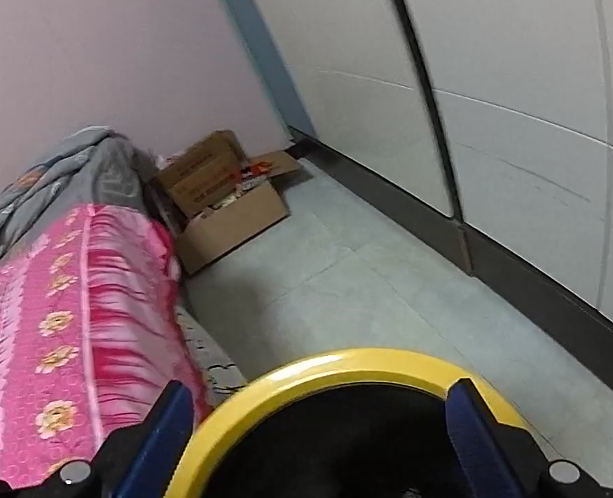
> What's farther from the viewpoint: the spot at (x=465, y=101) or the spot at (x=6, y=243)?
the spot at (x=6, y=243)
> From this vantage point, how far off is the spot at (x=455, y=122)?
71.2 centimetres
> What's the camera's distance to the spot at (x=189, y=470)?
29.1 centimetres
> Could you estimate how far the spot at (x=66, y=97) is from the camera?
144.3 centimetres
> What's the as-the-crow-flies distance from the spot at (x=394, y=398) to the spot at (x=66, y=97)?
168.5 centimetres
